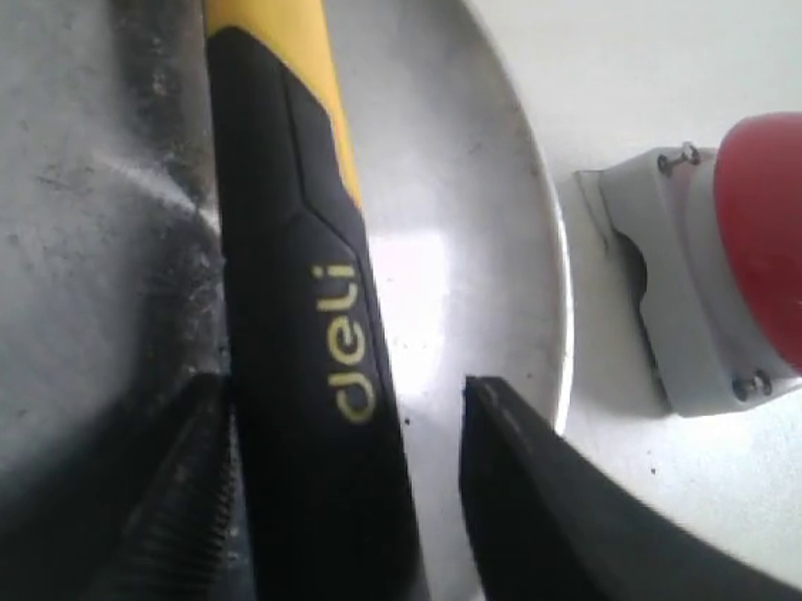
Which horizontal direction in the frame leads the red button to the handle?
left
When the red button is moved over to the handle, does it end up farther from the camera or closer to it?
closer
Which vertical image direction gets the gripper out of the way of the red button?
down
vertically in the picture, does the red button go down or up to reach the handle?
down
